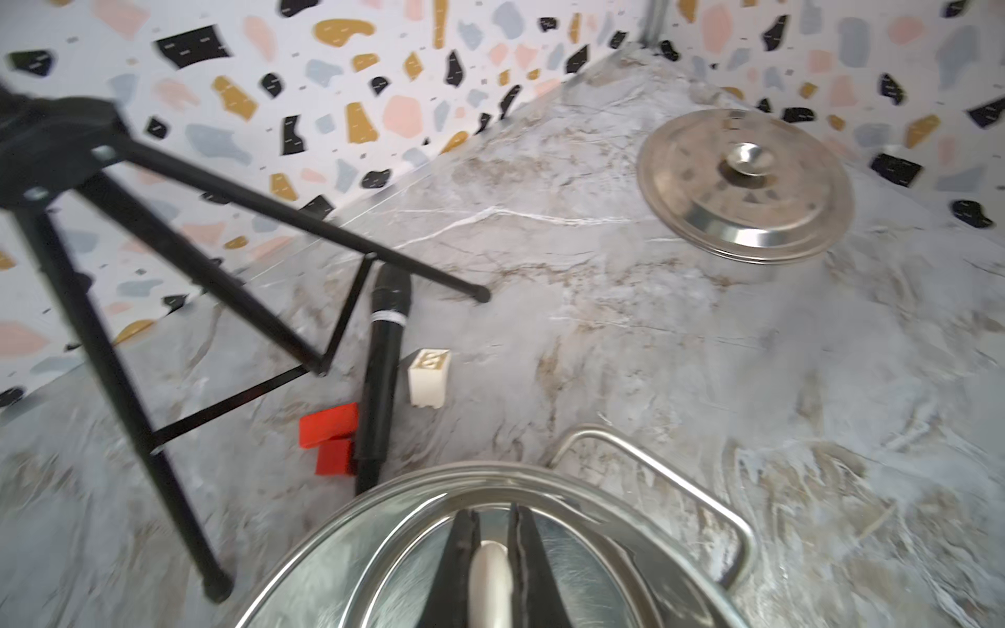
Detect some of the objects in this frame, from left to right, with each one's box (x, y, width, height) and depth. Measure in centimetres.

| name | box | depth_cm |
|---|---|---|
| red block | [299, 402, 60, 46] | 34.8 |
| red block | [315, 439, 39, 37] | 32.1 |
| black microphone | [354, 263, 57, 232] | 37.9 |
| white block | [408, 349, 43, 59] | 34.5 |
| metal pot lid | [638, 109, 216, 155] | 44.6 |

